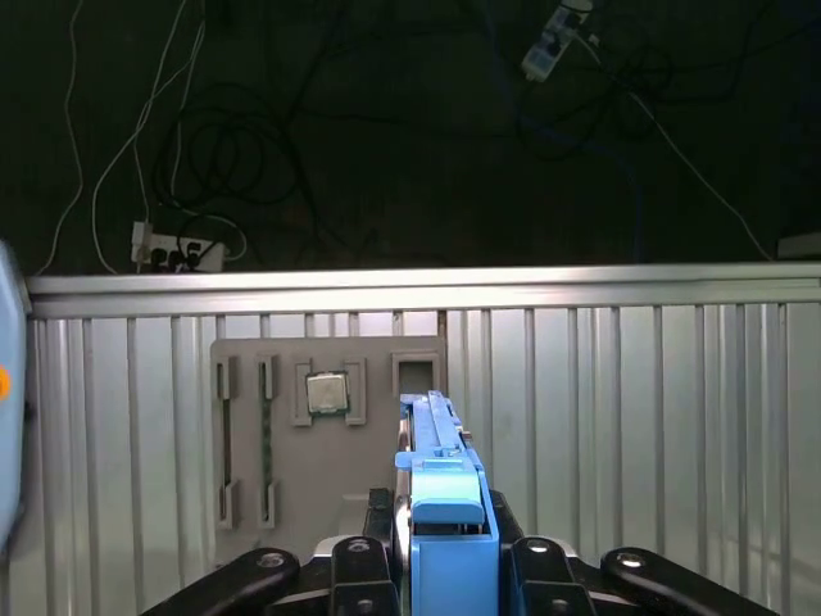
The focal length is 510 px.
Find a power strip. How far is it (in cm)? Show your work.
Location: (559, 31)
Edges: (543, 28), (568, 45)
Size in the image = √((568 − 543)² + (45 − 28)²) = 30 px
True size ≈ 7.9 cm
Distance from the camera = focal length × true size / size in the image = 510 × 7.9 / 30 = 134.3 cm
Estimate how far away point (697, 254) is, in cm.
132.1
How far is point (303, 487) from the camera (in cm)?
45.2
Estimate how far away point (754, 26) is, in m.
1.307
